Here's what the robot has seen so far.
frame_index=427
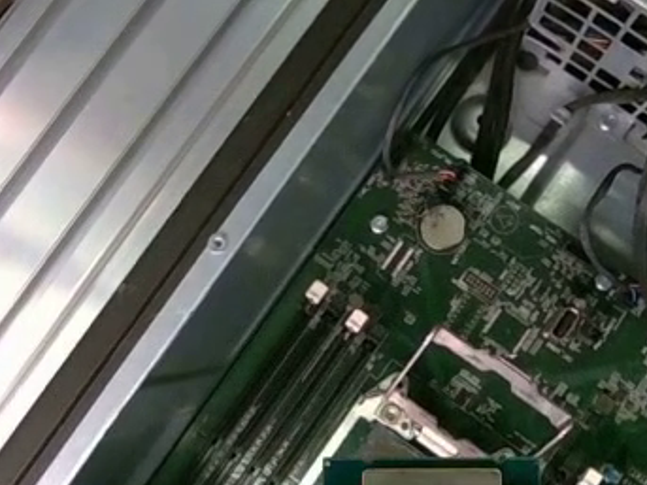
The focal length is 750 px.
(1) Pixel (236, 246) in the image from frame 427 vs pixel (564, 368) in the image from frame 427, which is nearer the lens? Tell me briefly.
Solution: Pixel (236, 246) in the image from frame 427 is nearer the lens.
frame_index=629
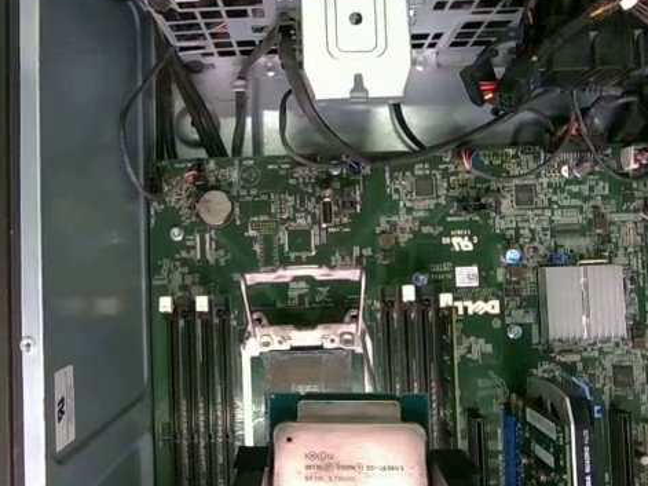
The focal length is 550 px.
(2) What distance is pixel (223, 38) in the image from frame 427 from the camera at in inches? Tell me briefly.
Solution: 14.7 inches or so.
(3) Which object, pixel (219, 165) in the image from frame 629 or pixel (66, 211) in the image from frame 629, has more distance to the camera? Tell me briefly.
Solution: Pixel (219, 165) in the image from frame 629 is more distant.
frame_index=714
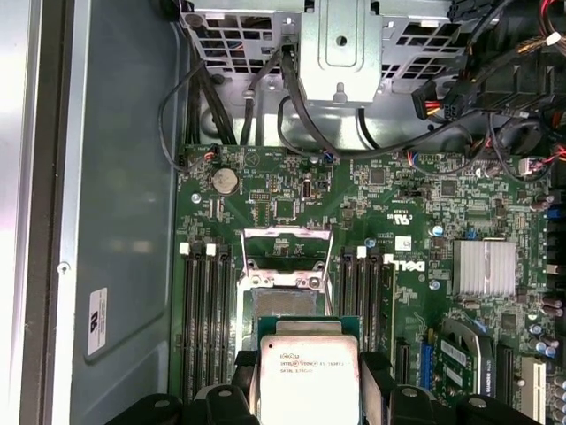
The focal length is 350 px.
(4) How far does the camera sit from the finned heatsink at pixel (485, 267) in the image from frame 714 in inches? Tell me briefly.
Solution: 10.6 inches.
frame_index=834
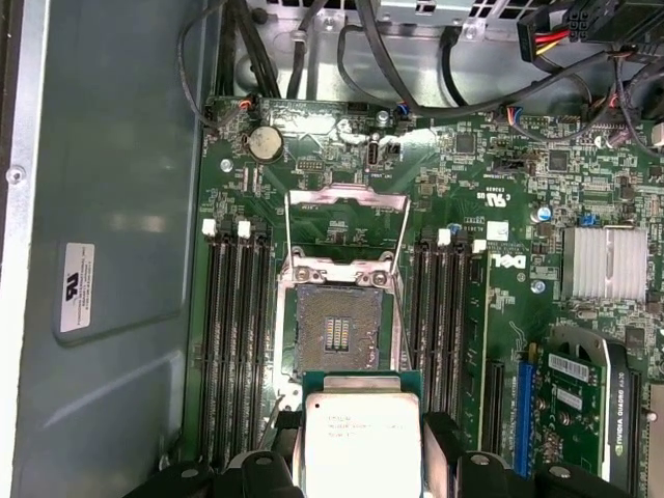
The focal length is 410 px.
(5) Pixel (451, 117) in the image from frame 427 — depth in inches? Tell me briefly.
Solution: Roughly 13.8 inches from the viewpoint.
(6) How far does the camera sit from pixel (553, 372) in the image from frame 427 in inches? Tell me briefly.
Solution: Somewhere near 12.4 inches.
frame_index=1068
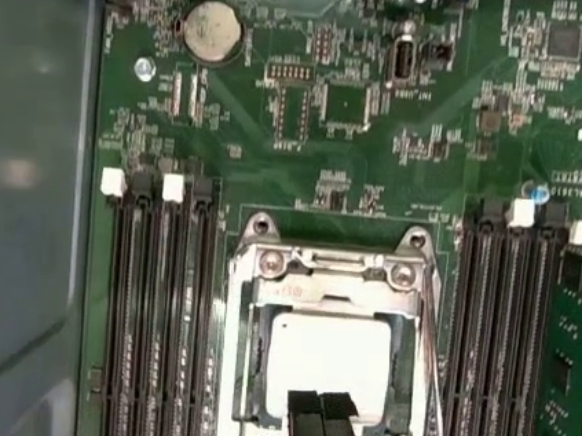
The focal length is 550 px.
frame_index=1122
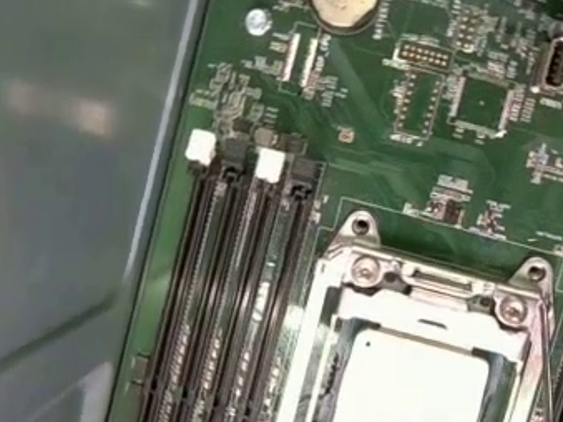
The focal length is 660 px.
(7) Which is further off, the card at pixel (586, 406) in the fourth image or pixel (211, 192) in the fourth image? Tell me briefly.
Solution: Pixel (211, 192) in the fourth image is farther.
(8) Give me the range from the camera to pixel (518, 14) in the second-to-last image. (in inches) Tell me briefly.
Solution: Maybe 7.4 inches.
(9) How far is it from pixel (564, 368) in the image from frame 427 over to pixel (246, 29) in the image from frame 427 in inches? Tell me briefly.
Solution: Estimated: 8.7 inches.
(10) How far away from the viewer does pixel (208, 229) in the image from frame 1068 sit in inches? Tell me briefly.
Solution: About 7.7 inches.
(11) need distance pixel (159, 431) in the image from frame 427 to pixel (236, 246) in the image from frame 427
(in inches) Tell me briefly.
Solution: Straight line: 6.0 inches.
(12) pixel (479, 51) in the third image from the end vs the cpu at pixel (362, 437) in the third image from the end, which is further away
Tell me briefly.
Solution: Pixel (479, 51) in the third image from the end lies farther out.
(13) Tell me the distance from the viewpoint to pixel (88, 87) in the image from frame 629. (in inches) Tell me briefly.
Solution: 9.1 inches from the camera.
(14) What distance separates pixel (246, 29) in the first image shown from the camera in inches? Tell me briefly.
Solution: It's about 14.7 inches away.
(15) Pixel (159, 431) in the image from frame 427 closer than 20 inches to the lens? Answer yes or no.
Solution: Yes
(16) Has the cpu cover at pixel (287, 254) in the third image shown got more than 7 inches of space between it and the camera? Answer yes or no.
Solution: Yes
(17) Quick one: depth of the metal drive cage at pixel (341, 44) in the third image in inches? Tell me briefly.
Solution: It's 8.1 inches away.
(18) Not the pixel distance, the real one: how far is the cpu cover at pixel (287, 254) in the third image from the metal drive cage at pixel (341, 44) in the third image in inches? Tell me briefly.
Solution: Looks like 6.1 inches.
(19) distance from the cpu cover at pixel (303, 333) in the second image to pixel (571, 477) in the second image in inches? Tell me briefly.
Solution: ~5.8 inches
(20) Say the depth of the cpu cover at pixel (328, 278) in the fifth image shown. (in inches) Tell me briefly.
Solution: 7.6 inches from the camera.
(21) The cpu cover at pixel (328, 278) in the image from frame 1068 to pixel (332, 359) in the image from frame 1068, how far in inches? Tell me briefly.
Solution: 1.1 inches or so.
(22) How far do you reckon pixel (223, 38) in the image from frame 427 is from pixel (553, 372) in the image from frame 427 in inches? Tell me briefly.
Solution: Best guess: 8.8 inches.
